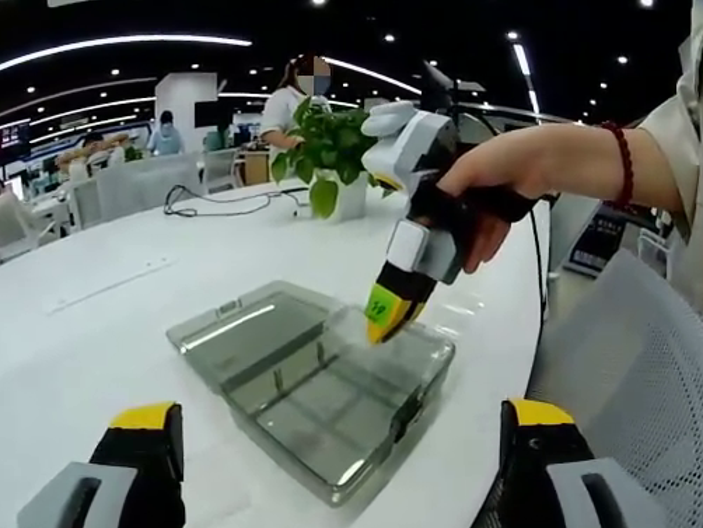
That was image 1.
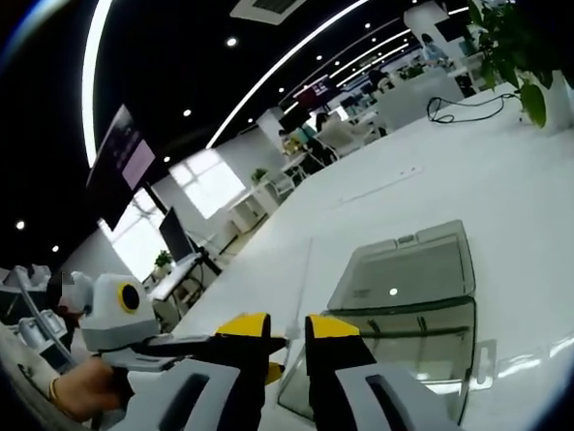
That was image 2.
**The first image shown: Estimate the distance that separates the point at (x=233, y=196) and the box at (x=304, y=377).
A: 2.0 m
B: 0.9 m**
B: 0.9 m

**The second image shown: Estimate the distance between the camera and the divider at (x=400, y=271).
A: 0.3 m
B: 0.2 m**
B: 0.2 m

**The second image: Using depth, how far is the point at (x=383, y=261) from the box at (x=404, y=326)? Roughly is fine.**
0.1 m.

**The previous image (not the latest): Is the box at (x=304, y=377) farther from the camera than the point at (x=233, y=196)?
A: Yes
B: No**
B: No

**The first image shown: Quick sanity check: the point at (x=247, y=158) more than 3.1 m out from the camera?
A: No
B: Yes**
B: Yes

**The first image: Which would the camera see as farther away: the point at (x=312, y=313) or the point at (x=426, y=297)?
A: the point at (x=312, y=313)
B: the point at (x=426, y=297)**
A: the point at (x=312, y=313)

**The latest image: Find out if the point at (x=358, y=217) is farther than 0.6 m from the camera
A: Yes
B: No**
B: No

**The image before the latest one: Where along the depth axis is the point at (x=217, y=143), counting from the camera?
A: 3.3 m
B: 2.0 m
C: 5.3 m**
A: 3.3 m

